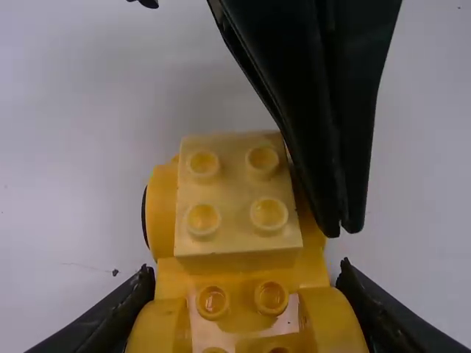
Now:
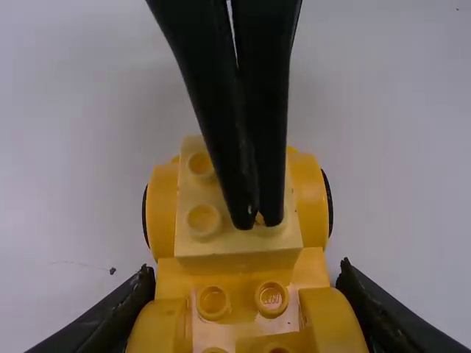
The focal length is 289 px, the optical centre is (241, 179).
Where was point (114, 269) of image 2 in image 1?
[117, 271]
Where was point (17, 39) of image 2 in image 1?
[18, 43]
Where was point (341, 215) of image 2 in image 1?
hidden
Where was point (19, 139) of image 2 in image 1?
[21, 142]
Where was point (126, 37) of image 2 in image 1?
[125, 39]
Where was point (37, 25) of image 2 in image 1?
[37, 29]
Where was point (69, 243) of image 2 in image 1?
[71, 244]
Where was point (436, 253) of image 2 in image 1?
[433, 251]
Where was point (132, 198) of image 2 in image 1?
[133, 199]
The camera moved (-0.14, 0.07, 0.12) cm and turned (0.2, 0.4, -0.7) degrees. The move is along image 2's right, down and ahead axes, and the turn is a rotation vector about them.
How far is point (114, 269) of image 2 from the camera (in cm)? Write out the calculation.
Match in image 1: (117, 271)
Lens distortion: small
With the camera's turn undone = (117, 271) rotated by (-0.2, -0.4, 0.7) degrees = (113, 271)
Shift in y = 271 - 269 = 2 px, too small to triangulate
Depth ≈ 10.9 cm
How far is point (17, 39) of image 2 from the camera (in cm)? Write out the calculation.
Match in image 1: (18, 43)
Lens distortion: small
With the camera's turn undone = (18, 43) rotated by (-0.2, -0.4, 0.7) degrees = (17, 41)
Shift in y = 41 - 39 = 2 px, too small to triangulate
Depth ≈ 19.4 cm
